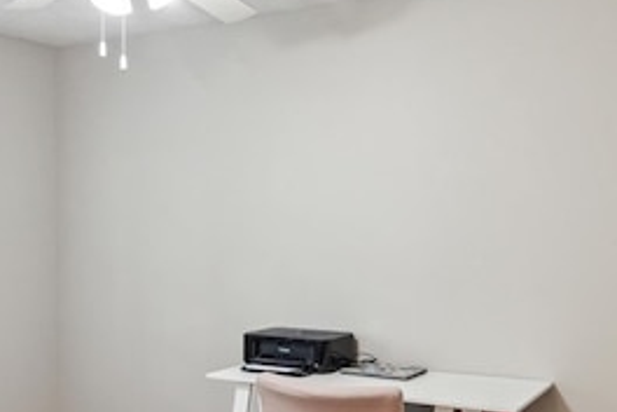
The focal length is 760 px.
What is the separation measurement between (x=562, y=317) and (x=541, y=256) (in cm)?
26

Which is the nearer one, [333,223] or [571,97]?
[571,97]

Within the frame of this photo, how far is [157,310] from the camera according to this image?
412cm

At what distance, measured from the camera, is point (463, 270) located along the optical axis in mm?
3227

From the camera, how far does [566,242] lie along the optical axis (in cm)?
300

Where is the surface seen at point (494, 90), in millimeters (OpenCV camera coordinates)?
(776, -475, 3184)

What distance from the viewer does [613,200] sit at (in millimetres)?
2915

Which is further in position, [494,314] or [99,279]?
[99,279]

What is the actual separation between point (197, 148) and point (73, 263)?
1.10m

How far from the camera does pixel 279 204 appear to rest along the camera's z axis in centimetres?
375

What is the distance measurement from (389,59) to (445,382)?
4.74 feet

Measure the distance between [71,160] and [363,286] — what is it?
79.2 inches

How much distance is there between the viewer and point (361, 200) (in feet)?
11.5

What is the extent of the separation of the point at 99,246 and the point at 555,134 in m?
2.59

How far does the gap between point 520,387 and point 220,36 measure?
2270mm

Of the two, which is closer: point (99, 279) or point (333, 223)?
point (333, 223)

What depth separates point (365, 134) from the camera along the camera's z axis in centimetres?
350

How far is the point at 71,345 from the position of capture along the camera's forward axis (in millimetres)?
4470

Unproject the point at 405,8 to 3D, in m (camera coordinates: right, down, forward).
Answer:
(0.43, -0.86, 3.42)

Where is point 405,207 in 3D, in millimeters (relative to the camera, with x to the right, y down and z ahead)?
(435, 11, 3384)

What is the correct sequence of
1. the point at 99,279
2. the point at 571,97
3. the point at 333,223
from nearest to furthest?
the point at 571,97 → the point at 333,223 → the point at 99,279

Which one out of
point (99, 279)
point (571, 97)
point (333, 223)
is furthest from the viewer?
point (99, 279)

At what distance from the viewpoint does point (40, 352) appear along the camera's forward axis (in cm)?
443
